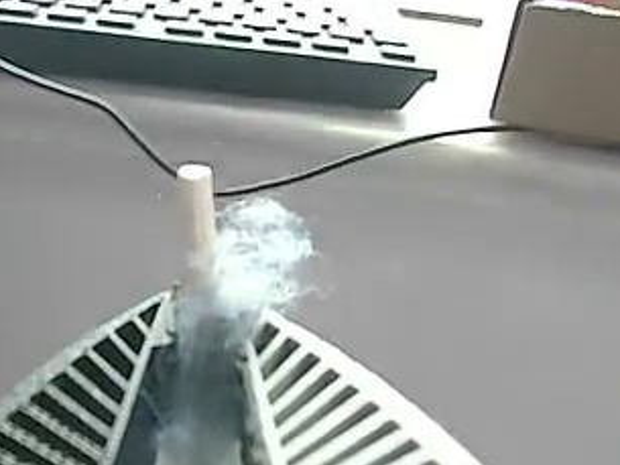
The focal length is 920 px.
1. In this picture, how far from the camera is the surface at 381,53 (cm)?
36.8
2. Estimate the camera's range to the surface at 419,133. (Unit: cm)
36.1
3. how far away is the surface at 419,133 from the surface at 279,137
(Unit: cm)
5.5
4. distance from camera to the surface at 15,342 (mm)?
454
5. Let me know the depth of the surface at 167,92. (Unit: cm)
35.7
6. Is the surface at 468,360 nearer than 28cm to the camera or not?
No
